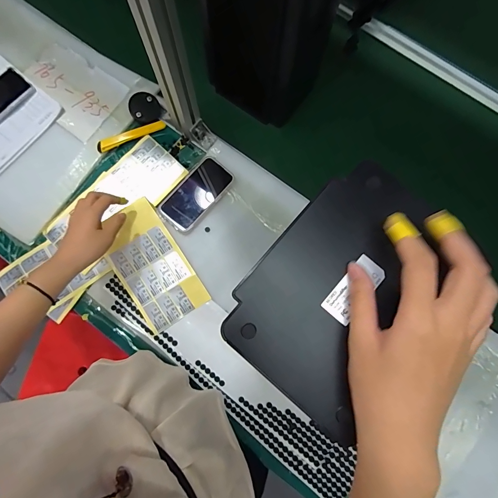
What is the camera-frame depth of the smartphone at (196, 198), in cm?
62.5
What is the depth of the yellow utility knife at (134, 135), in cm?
64.5
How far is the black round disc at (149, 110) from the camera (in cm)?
65.3
